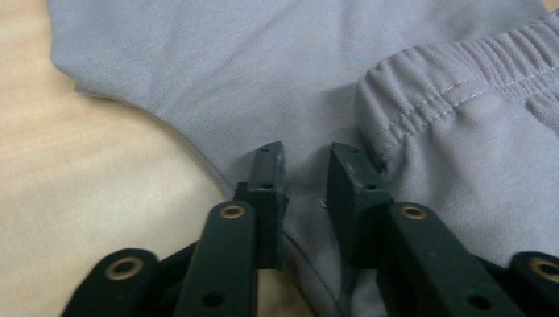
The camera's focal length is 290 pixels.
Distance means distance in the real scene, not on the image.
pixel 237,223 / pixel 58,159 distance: 91 millimeters
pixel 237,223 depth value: 67 millimeters
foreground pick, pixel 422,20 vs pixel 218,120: pixel 218,120
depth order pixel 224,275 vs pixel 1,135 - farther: pixel 1,135
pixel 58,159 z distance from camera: 112 millimeters
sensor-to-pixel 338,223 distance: 85 millimeters
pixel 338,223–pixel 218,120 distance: 56 millimeters
